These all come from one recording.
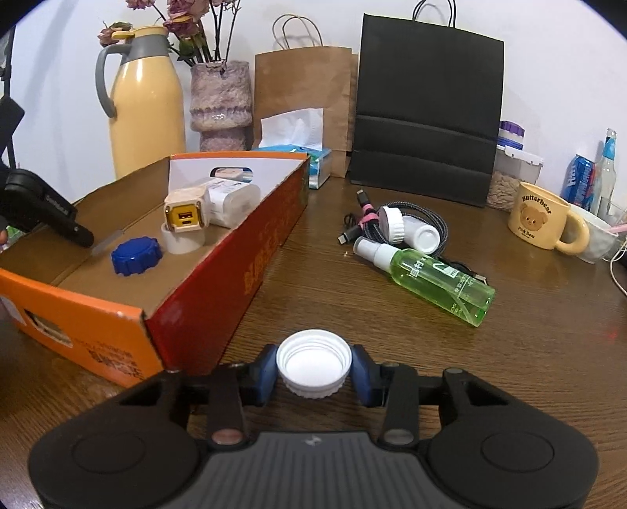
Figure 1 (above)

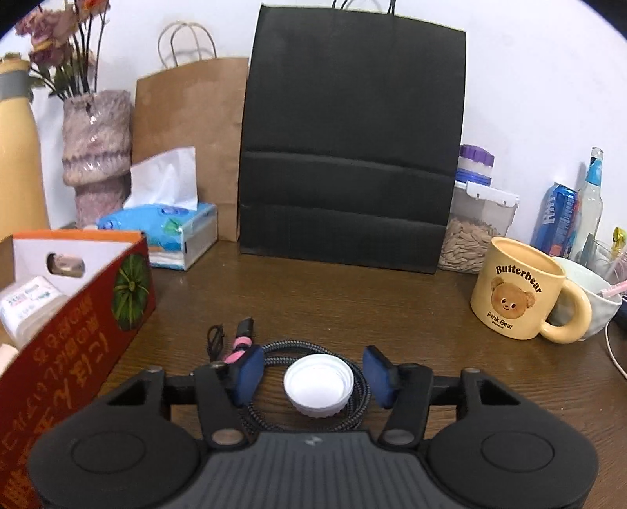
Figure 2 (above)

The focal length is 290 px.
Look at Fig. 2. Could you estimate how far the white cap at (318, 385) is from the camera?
The distance between the lens and the white cap at (318, 385) is 158 mm.
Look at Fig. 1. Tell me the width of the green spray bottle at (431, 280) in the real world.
The width across the green spray bottle at (431, 280) works out to 31 mm.
